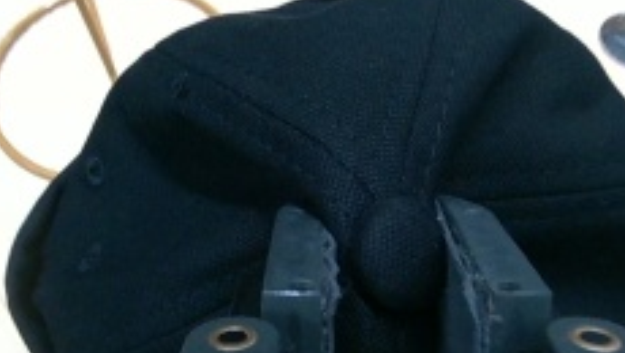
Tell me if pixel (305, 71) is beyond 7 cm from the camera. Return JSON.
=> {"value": true}
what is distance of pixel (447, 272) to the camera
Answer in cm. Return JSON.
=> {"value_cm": 9.1}
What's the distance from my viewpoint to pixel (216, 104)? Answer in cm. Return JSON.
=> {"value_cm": 11.4}
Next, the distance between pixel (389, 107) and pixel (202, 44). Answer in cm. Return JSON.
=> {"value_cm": 4.5}
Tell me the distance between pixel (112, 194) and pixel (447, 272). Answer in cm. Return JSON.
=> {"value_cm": 7.9}
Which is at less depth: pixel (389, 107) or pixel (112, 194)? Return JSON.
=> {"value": "pixel (389, 107)"}
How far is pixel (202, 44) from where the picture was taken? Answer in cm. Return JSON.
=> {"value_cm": 12.9}
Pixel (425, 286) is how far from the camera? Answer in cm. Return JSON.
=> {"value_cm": 9.3}
